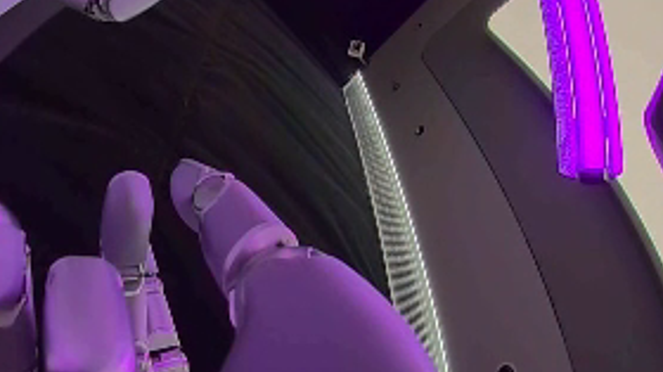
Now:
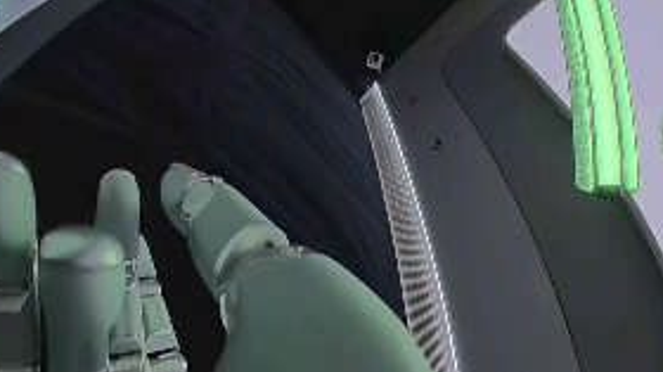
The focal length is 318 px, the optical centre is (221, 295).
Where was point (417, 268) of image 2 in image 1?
[403, 257]
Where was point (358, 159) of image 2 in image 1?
[341, 149]
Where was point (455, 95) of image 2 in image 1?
[438, 82]
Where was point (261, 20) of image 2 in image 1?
[241, 12]
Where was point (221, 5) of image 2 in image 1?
out of view
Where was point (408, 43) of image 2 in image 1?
[390, 31]
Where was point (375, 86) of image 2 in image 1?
[358, 75]
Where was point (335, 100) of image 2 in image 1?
[317, 90]
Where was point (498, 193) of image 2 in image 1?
[481, 178]
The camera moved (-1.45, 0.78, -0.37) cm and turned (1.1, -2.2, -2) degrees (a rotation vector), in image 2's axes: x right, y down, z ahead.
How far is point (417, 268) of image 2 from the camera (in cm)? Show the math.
Same point in image 1: (403, 257)
Lens distortion: too large to triangulate
Depth by eye: about 178.5 cm
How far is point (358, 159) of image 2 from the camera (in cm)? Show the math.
Same point in image 1: (341, 149)
Lens distortion: too large to triangulate
Depth by eye: about 207.8 cm
